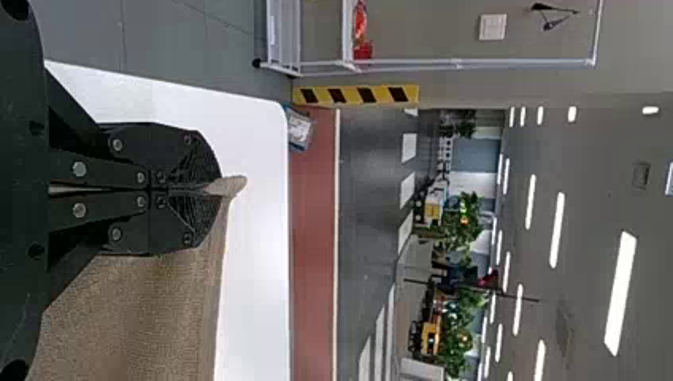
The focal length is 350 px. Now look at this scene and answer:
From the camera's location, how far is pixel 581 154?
4920mm

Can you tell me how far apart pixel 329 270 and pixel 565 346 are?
4.05m

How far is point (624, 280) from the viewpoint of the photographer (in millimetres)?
3364

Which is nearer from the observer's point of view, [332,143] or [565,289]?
[332,143]

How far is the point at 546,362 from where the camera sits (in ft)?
18.41

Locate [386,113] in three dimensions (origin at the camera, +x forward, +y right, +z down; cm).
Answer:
(509.8, 73.8, -112.1)

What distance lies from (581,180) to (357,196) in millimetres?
3370

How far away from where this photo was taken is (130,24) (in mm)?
1145

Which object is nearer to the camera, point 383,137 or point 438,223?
point 383,137

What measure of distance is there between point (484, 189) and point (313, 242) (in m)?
11.45

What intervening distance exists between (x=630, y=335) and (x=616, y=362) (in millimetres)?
431

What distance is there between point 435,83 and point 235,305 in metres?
1.78

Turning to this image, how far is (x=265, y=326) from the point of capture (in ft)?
1.65

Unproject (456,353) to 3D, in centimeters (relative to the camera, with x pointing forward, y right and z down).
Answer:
(971.9, 340.5, 467.2)

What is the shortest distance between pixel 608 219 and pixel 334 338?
335.5cm

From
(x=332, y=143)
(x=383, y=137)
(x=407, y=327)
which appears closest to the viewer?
(x=332, y=143)

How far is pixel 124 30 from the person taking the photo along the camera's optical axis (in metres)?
1.13

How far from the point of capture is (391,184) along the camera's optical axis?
5806 mm

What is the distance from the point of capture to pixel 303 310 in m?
2.71

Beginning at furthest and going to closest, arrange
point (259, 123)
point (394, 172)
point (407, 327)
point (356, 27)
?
point (407, 327), point (394, 172), point (356, 27), point (259, 123)

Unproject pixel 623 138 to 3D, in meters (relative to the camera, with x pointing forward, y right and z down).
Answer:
(3.678, 3.096, -0.544)

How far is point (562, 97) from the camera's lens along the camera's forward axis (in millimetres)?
1787

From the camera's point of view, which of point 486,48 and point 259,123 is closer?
point 259,123
